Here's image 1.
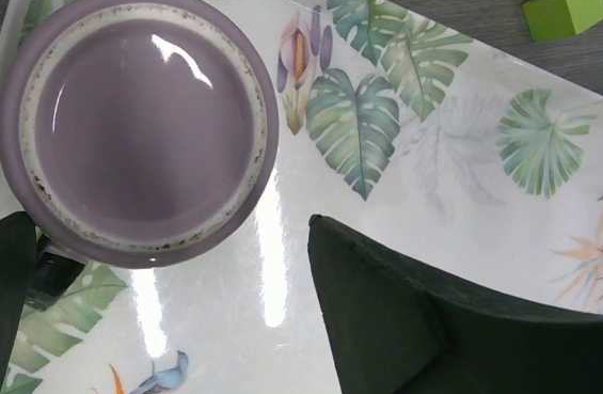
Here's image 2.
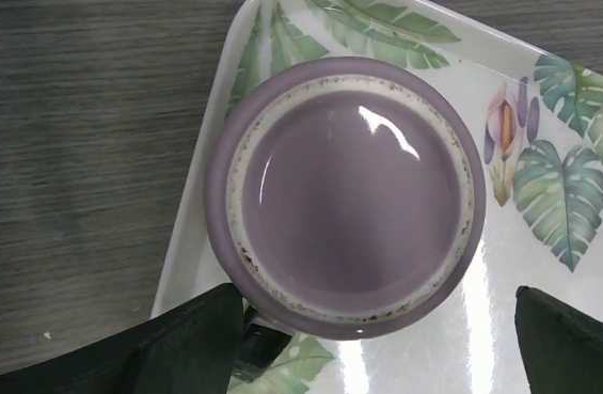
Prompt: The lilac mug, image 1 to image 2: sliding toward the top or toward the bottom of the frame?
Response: toward the bottom

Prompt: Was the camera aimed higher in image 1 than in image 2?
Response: no

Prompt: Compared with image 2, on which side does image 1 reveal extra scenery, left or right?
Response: right

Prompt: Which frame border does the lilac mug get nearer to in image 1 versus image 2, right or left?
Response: left

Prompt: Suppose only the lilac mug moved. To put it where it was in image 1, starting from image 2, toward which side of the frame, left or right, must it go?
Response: left

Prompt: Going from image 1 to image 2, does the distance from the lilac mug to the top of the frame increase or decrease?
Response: increase

